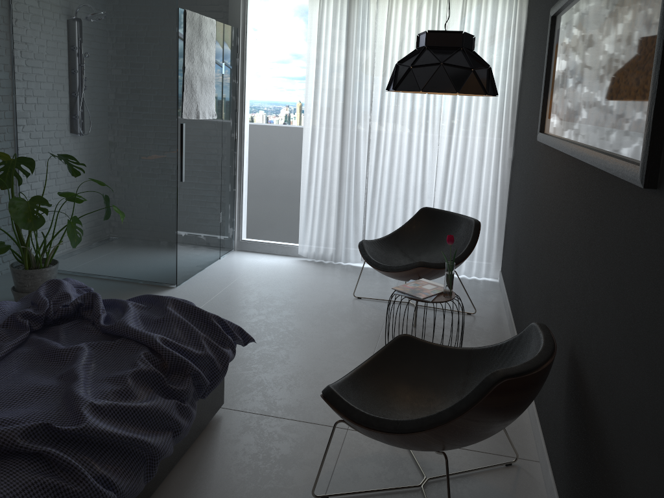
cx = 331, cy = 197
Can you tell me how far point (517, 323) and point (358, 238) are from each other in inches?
74.9

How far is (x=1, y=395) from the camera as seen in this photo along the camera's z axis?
1.84 metres

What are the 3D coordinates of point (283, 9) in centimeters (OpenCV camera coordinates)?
(-45, -171, 521)

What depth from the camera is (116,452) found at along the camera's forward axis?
1.71m

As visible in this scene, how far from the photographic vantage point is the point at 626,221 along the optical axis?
160cm

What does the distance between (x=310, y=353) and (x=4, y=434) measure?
2.09m

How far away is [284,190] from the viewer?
5.48 m

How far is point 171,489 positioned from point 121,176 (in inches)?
109

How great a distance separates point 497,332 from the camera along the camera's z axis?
3.91m

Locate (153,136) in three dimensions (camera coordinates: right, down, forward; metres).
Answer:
(-1.34, -0.46, 4.31)

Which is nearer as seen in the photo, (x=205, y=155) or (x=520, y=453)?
(x=520, y=453)

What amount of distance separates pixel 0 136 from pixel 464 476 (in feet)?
13.3

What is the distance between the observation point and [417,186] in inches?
200

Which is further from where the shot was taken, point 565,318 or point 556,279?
point 556,279

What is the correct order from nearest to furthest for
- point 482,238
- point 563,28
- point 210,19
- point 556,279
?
1. point 556,279
2. point 563,28
3. point 210,19
4. point 482,238

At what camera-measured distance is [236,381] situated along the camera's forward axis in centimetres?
306

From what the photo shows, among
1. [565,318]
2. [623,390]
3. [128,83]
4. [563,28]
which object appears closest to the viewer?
[623,390]

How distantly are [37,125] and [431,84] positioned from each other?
3.26 metres

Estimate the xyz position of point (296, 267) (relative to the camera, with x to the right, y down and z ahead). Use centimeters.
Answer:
(-32, 63, 516)

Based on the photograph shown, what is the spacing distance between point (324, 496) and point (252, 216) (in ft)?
11.8

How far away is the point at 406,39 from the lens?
16.2 feet

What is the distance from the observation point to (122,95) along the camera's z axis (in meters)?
4.31

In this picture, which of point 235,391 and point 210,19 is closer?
point 235,391
